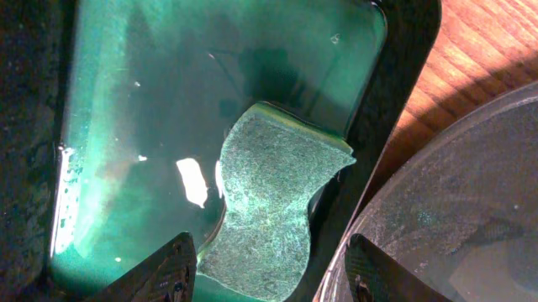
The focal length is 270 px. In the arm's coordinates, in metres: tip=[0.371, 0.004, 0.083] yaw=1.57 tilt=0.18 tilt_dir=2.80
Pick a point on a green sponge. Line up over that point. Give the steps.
Green sponge: at (269, 193)
Where the gripper would land: (262, 178)
Error right in the image ≈ 0.004 m
Error up in the image ≈ -0.009 m
Image right, in the arm's axes = (cos(yaw), sin(yaw)) = (cos(1.57), sin(1.57)) = (0.001, 1.000)
Image up, in the arm's axes = (-sin(yaw), cos(yaw)) = (-1.000, 0.001)
Move = error right · image right + error up · image up = 0.004 · (0.001, 1.000) + (-0.009) · (-1.000, 0.001) = (0.009, 0.004) m
Goal = tip + move = (0.371, 0.004) + (0.009, 0.004) = (0.380, 0.008) m
Distance to move = √(0.009² + 0.004²) = 0.010 m
Lined up to begin with (within 0.02 m)? 0.010 < 0.02, so yes
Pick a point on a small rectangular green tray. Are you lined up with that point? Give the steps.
Small rectangular green tray: at (403, 75)
Where the gripper would land: (262, 178)
Error right in the image ≈ 0.073 m
Error up in the image ≈ 0.058 m
Image right, in the arm's axes = (cos(yaw), sin(yaw)) = (cos(1.57), sin(1.57)) = (0.001, 1.000)
Image up, in the arm's axes = (-sin(yaw), cos(yaw)) = (-1.000, 0.001)
Move = error right · image right + error up · image up = 0.073 · (0.001, 1.000) + 0.058 · (-1.000, 0.001) = (-0.058, 0.073) m
Goal = tip + move = (0.371, 0.004) + (-0.058, 0.073) = (0.313, 0.077) m
Distance to move = √((-0.058)² + 0.073²) = 0.093 m
Lined up (within 0.02 m)? 0.093 ≥ 0.02, so no
